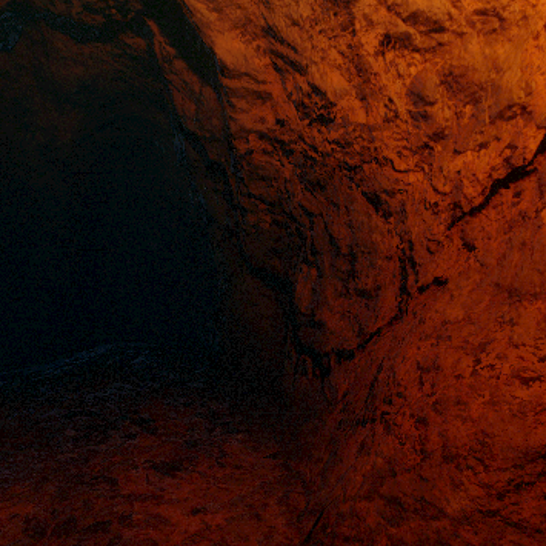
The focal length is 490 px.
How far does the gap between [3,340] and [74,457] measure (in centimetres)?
281

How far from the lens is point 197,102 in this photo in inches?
196

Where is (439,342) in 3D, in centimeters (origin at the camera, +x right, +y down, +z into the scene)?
(78, 33, 229)

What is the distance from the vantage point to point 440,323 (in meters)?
2.38

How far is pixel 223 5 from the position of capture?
12.9ft

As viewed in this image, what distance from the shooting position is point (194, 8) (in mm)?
3988

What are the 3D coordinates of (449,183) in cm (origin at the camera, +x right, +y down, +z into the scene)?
(95, -46, 274)

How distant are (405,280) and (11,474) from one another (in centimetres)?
271

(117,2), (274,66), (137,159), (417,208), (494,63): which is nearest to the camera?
(494,63)

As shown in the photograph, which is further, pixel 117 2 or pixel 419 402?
pixel 117 2

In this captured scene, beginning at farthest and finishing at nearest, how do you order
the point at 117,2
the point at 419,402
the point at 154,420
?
the point at 117,2 > the point at 154,420 > the point at 419,402

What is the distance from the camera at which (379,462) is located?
208 centimetres

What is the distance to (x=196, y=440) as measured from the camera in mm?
3372

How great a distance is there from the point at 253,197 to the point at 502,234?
2.57m

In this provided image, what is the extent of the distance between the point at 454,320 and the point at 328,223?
1703mm

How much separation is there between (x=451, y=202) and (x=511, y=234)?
0.52 m

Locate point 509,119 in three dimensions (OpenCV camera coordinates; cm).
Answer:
(109, -69, 238)

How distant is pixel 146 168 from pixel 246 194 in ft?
7.09

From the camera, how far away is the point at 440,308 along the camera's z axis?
2.46 meters

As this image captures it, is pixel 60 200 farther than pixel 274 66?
Yes

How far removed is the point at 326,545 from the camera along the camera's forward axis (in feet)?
6.57

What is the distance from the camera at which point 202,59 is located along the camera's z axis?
187 inches

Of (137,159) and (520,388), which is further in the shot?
(137,159)
